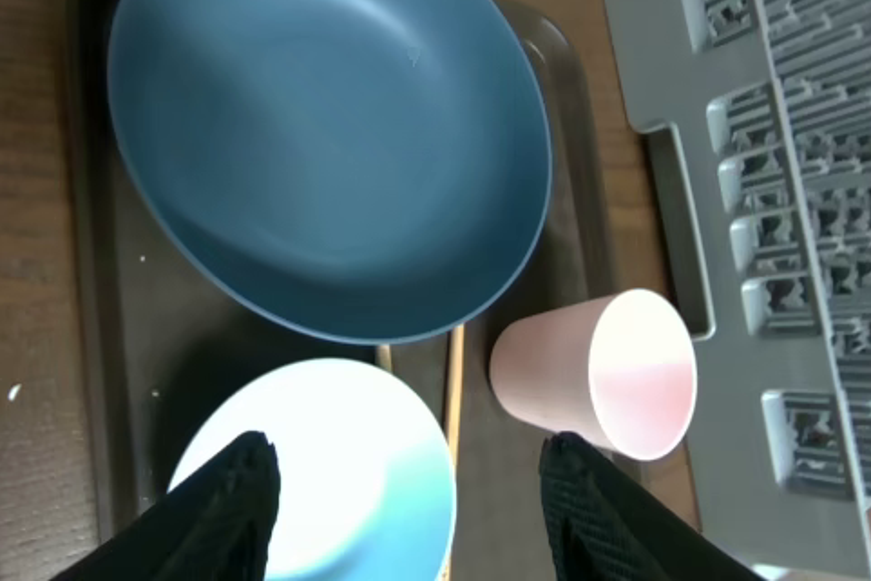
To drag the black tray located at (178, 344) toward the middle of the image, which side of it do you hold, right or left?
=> right
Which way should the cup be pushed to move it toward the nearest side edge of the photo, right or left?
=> right
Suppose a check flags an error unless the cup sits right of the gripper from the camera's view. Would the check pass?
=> yes
